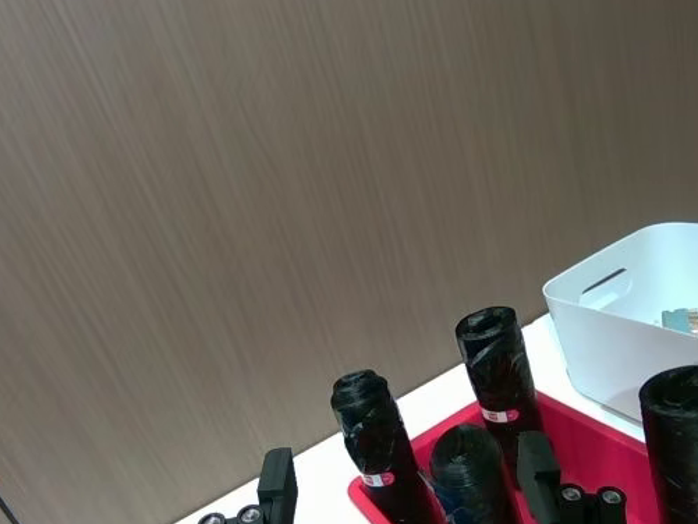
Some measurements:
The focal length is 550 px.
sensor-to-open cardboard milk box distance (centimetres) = no open cardboard milk box in this image
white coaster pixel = white coaster not found
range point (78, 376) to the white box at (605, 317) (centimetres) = 46.1
